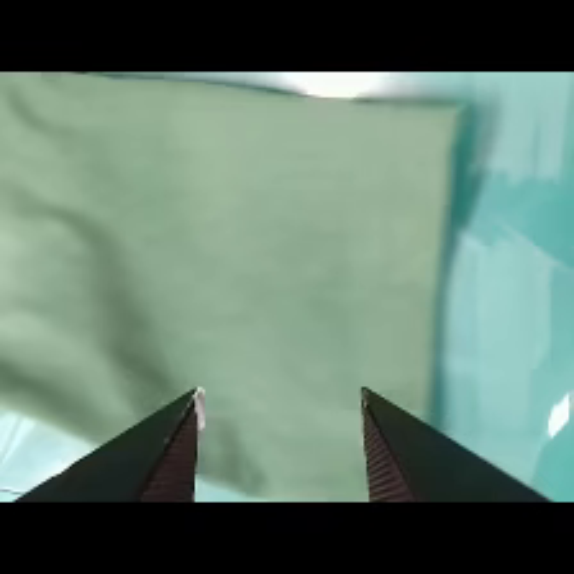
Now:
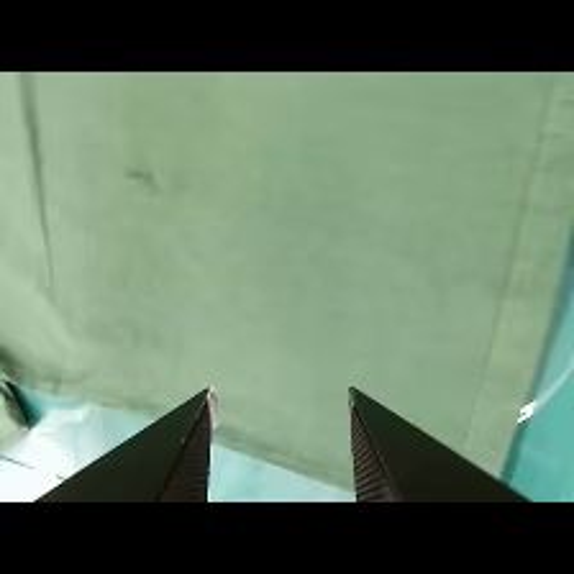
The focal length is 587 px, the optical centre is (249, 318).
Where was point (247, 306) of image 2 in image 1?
[286, 283]
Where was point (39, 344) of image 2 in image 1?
[54, 360]
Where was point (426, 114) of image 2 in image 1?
out of view
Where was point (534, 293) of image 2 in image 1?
out of view
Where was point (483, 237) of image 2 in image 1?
out of view
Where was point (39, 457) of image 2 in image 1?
hidden
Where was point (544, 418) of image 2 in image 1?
out of view
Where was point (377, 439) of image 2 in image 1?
on the gripper
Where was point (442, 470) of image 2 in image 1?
on the gripper
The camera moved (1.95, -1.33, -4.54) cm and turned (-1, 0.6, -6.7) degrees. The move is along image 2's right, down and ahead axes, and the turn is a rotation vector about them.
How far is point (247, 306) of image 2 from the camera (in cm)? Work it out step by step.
Same point in image 1: (286, 283)
Lens distortion: small
Without the rotation = (286, 283) rotated by (1, -0.6, 6.7) degrees = (284, 277)
Disparity in x = 284 - 247 = 37 px
Pixels from centre = 284 - 249 = 35 px
Depth = (focal length * move right - pixels from centre * move ahead) / disparity = (587 * 1.95 - 35 * (-4.54)) / 37 = (1144.65 - (-158.9)) / 37 = 1303.55 / 37 = 35.2 cm
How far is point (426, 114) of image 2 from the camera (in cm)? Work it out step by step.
Same point in image 1: out of view, so can't triangulate
Depth ~ 26.6 cm
